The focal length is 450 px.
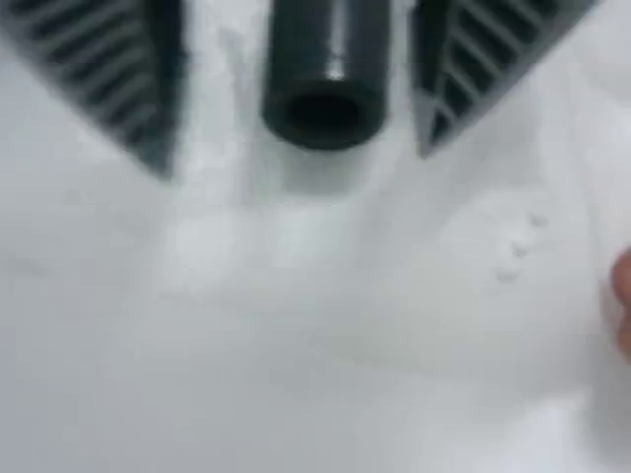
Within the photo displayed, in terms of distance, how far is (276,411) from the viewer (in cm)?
17.3

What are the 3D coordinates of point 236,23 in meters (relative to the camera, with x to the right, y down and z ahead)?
(-0.020, -0.057, 0.123)

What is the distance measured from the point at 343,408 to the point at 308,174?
3.59 inches

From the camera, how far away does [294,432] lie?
17.6cm

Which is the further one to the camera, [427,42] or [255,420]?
[255,420]

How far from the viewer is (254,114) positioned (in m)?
0.13

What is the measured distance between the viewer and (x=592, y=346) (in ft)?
0.49

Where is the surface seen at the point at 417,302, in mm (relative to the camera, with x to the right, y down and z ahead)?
(36, 24, 149)

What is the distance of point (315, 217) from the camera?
0.463 ft

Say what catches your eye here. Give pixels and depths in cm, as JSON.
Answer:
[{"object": "black sleeve", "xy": [325, 89], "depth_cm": 9.7}]

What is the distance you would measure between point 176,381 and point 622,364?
15.8 centimetres

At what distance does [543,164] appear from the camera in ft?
0.42

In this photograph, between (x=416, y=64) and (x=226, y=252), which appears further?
(x=226, y=252)

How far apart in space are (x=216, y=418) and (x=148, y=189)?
3.73 inches

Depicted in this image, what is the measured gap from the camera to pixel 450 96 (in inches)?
3.03

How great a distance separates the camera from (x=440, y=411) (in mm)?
165

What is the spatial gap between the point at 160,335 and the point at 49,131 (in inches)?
3.08
